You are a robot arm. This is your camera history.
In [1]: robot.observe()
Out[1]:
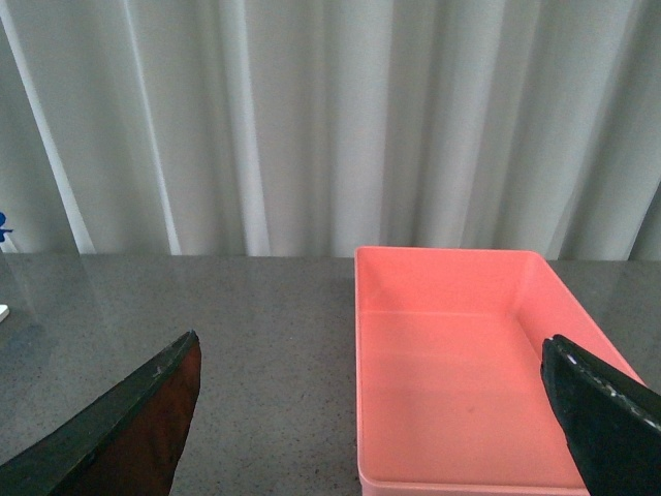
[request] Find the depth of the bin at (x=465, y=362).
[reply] That's 490 millimeters.
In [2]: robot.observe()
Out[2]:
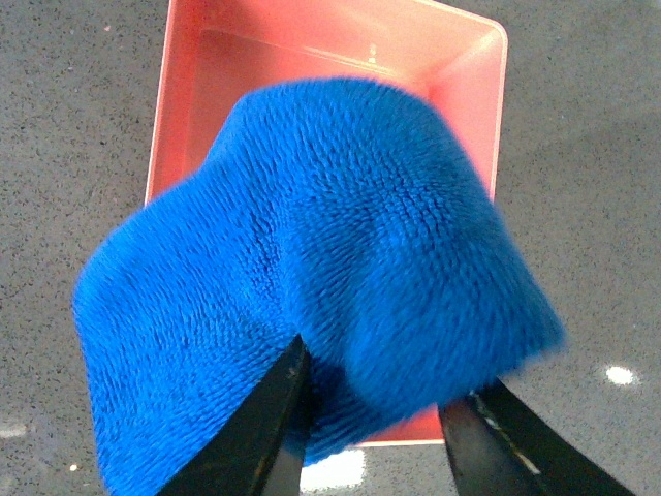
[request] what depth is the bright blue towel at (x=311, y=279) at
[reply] Roughly 93 millimeters from the viewpoint.
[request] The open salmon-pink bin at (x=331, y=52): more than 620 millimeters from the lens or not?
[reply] nope
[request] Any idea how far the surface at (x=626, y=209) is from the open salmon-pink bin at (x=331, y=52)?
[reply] My estimate is 402 millimeters.
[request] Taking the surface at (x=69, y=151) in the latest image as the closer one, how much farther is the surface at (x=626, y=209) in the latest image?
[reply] It's 186 millimeters deeper.
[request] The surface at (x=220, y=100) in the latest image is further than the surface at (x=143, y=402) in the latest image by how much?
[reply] About 223 millimeters.
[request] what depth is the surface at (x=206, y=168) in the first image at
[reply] 669 millimeters.
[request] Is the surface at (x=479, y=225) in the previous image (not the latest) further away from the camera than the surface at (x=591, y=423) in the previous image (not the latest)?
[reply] yep
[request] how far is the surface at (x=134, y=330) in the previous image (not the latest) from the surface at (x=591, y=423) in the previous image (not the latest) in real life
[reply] Just about 565 millimeters.
